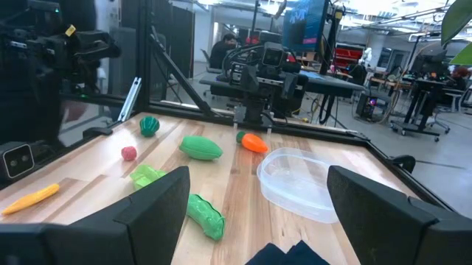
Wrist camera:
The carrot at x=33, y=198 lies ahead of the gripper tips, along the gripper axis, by 17.9cm.
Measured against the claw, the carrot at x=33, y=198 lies left.
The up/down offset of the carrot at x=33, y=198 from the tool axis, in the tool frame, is 14.2cm down.
